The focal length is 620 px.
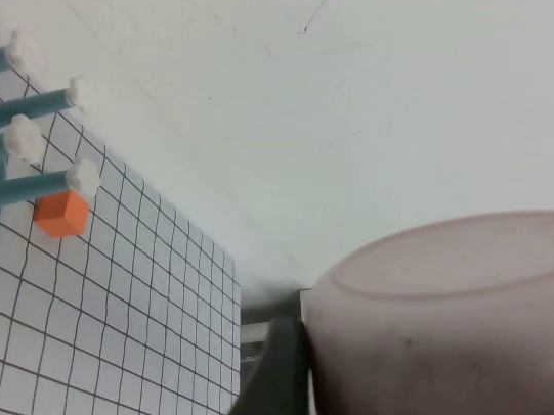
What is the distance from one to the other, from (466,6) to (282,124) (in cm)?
24.0

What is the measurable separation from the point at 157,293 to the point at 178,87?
0.876ft

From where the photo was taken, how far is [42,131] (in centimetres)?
65.4

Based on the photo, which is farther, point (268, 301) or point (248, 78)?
point (268, 301)

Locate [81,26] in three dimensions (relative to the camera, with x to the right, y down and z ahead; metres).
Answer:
(-0.183, -0.170, 0.585)

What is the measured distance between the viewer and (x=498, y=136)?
73.5cm

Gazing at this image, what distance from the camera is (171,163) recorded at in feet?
2.594

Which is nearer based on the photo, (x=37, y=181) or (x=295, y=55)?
(x=37, y=181)

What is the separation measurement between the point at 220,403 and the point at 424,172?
41.9cm

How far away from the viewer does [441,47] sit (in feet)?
1.992

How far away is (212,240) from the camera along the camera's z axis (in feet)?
3.174

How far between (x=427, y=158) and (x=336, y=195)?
0.461ft

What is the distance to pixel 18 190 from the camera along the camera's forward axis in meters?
0.506

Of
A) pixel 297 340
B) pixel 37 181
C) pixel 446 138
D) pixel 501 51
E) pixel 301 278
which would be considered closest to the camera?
pixel 297 340

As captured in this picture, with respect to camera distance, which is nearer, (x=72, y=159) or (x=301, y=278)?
(x=72, y=159)

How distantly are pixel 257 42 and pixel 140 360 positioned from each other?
383 mm

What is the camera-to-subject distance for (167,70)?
0.637 m

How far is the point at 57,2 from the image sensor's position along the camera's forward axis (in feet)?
1.837

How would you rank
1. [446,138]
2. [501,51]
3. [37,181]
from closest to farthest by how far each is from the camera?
1. [37,181]
2. [501,51]
3. [446,138]

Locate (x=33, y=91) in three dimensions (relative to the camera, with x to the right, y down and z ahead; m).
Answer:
(-0.256, -0.122, 0.656)

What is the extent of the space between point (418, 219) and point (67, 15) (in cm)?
56.6

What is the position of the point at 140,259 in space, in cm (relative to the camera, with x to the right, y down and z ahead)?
(-16.6, 6.3, 75.9)

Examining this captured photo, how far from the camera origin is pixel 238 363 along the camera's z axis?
941 mm
